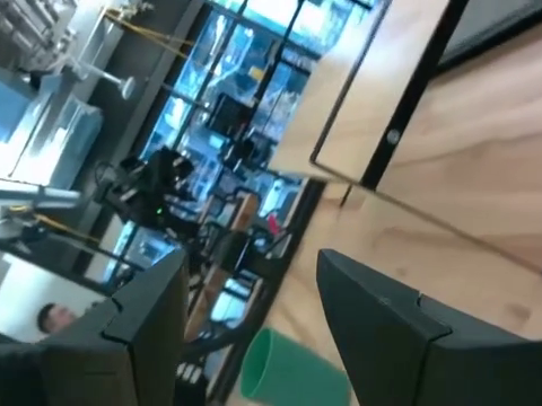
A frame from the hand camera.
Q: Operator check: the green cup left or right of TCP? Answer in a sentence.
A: Aligning the TCP with the green cup requires a shift to the right.
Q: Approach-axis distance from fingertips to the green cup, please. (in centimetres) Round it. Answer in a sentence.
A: Projected onto the approach axis, the distance from the fingertips to the green cup comes to 19 cm.
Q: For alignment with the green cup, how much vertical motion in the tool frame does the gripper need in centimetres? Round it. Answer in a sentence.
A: In the gripper's frame, the green cup's up/down displacement from the approach line is 24 cm down.
